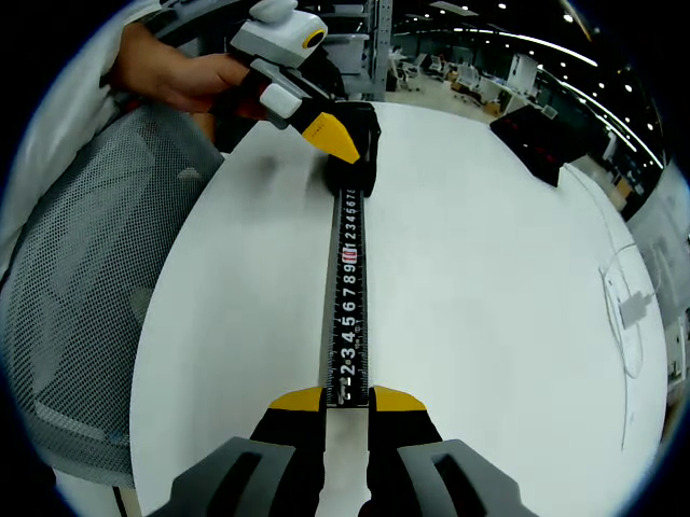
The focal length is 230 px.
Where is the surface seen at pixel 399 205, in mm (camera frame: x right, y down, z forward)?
(52, -70, 217)

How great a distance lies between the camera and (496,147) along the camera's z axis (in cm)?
33.2

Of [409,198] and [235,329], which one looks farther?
[409,198]

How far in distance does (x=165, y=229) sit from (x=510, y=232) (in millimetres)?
408

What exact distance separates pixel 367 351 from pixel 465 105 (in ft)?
13.91

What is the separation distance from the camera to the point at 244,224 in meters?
0.20

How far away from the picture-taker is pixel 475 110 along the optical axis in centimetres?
253.7

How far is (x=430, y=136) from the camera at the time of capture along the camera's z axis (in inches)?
12.44

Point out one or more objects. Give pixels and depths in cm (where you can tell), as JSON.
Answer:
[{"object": "black tape measure case", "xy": [366, 138], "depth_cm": 17.6}, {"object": "grey mesh chair", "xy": [81, 311]}]

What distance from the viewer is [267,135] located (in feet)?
1.02

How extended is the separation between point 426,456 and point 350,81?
1.11m

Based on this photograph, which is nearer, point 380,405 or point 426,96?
point 380,405

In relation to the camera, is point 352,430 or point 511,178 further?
point 511,178

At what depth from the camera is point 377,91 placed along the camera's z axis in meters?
0.73

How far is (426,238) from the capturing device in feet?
0.64

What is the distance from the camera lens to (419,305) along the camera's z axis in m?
0.16

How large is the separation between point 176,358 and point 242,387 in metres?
0.06

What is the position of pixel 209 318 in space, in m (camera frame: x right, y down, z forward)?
(-0.107, 0.034, 0.152)
